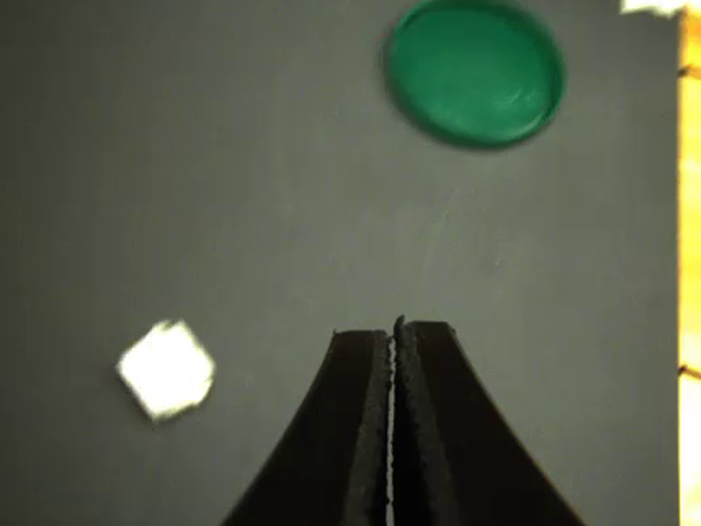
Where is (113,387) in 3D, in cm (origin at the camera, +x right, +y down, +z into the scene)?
(-7.5, 3.9, 31.8)

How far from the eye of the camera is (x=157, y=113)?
387 mm

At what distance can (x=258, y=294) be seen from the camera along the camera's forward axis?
34.4cm

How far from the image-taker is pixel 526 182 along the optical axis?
1.284ft

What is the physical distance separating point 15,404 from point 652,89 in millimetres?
286

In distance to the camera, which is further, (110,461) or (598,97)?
(598,97)

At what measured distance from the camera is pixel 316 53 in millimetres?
416

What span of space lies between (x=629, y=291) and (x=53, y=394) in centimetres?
20.5

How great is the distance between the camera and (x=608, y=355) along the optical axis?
0.349m

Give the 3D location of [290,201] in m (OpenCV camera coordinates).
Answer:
(-0.022, -0.023, 0.370)

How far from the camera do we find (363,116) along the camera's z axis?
39.7 cm

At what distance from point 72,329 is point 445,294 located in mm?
127

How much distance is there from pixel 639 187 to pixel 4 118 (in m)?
0.246

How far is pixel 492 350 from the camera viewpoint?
343 mm

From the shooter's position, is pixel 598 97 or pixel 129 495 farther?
pixel 598 97

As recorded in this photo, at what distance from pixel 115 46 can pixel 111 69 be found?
0.012 m

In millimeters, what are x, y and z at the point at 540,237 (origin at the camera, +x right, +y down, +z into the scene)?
(72, -10, 375)

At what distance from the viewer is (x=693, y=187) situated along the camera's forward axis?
1.317ft

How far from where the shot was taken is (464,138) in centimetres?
38.8

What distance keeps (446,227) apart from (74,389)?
0.145 meters
